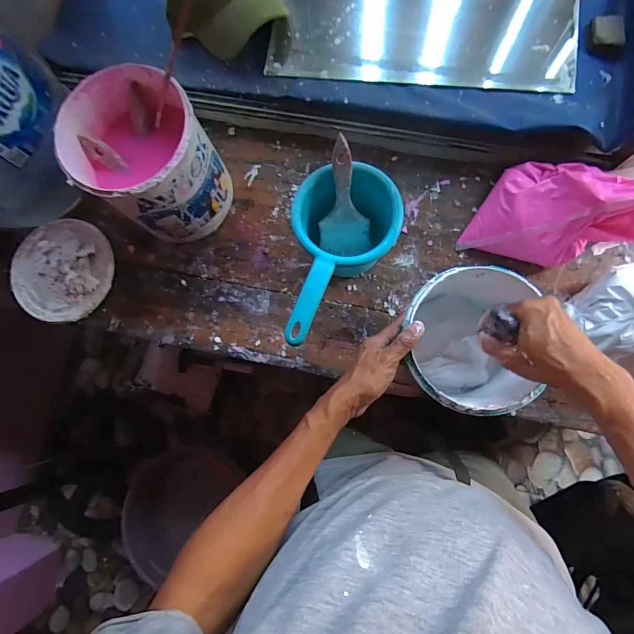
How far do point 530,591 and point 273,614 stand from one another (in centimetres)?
17.1

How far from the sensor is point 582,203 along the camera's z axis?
50.7 cm

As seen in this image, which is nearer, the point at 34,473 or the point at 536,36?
the point at 536,36

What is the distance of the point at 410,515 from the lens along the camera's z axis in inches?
11.59

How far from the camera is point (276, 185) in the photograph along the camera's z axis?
0.655 m

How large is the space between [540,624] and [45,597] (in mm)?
1672

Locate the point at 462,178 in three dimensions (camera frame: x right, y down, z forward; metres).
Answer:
(0.244, -0.232, 0.625)

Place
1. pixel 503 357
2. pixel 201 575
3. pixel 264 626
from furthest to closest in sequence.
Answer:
pixel 503 357
pixel 201 575
pixel 264 626

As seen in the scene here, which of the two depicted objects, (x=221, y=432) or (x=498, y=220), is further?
(x=221, y=432)

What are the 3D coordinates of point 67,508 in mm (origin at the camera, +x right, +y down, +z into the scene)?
(-908, 698, 1357)

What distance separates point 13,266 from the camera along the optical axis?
2.248 feet

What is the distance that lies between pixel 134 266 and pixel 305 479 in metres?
0.491

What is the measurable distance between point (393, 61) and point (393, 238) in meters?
0.796

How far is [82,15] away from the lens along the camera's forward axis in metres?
0.715

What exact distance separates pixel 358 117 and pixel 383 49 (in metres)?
0.580

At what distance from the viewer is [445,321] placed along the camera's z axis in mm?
571

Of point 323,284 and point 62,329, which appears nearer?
point 323,284

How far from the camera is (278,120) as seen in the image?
0.638 metres

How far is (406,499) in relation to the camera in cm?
31.3

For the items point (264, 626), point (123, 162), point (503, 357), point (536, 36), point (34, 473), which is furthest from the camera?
point (34, 473)

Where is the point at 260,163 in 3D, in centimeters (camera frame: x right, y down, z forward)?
(-10.2, -27.5, 66.8)

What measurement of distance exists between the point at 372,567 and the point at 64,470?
1486mm

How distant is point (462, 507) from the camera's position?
30.9 centimetres
